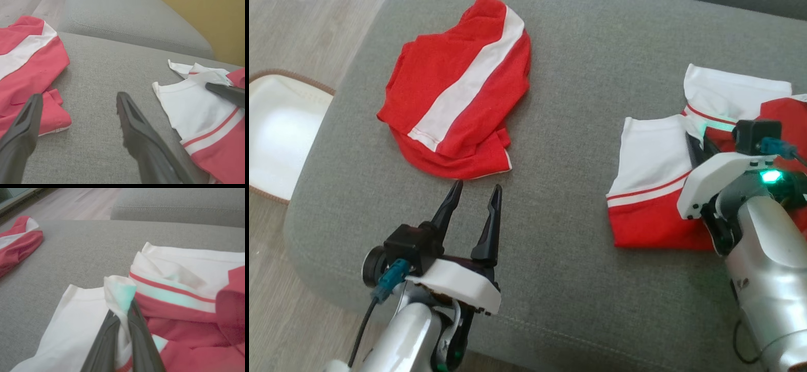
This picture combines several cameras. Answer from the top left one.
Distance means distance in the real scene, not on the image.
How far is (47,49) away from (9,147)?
0.24 m

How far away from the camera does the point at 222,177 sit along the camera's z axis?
0.21 meters

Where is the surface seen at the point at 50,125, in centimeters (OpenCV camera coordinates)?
(-7.3, 3.4, 18.6)

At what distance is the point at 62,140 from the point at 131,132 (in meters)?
0.14

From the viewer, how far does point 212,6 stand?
868 mm

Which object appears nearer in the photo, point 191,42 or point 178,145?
point 178,145

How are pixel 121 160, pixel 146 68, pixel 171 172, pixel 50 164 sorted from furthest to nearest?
pixel 146 68 > pixel 121 160 > pixel 50 164 > pixel 171 172

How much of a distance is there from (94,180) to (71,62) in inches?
7.63

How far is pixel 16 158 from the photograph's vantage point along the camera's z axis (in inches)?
2.57

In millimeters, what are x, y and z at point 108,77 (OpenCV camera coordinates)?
(-22, -22, 308)

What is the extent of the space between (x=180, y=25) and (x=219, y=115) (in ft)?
1.95

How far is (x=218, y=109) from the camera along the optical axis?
27.8 centimetres

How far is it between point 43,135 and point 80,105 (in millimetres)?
65

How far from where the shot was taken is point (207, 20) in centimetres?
88.1

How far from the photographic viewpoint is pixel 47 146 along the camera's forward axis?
188 mm

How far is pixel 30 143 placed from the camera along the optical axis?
0.253ft

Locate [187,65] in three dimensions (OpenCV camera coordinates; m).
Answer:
(0.127, -0.053, 0.414)

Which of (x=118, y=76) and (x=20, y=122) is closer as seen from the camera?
(x=20, y=122)

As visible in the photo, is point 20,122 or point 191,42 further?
point 191,42

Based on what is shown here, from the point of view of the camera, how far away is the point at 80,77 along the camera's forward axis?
0.29m

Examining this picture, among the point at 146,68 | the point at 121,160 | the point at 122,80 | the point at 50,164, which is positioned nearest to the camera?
the point at 50,164

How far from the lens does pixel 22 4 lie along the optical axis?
1.45 metres

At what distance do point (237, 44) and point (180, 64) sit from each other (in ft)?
1.43
